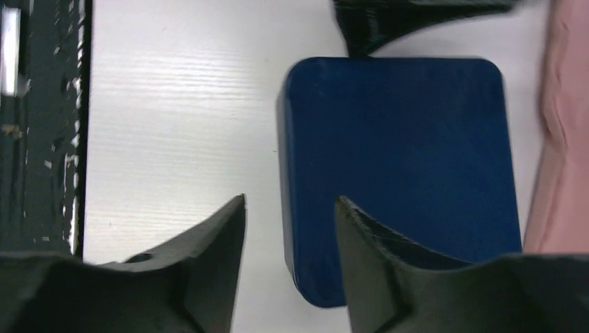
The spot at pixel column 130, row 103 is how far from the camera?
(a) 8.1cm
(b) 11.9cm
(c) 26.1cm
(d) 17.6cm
(c)
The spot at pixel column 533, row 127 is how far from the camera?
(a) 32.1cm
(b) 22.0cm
(a)
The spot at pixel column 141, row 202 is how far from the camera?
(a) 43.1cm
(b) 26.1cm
(b)
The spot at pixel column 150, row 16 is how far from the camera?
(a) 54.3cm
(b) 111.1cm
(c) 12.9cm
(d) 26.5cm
(d)
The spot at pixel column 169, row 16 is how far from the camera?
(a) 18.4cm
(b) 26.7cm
(b)
